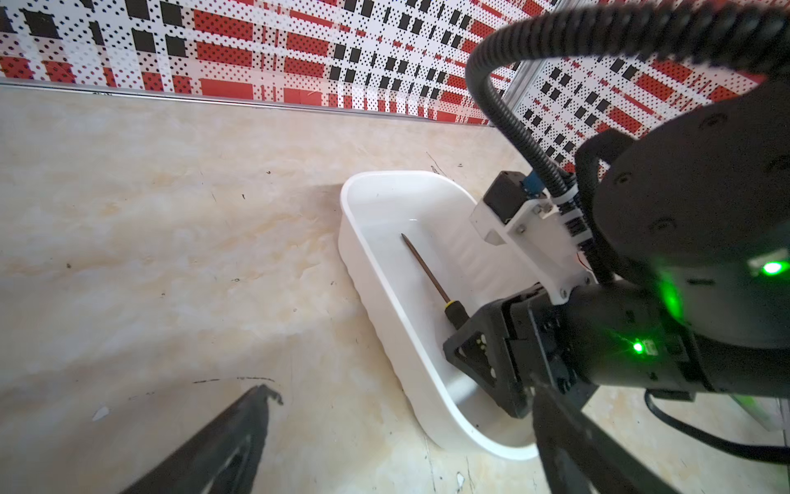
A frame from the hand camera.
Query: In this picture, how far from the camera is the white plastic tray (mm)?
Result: The white plastic tray is at a depth of 336 millimetres.
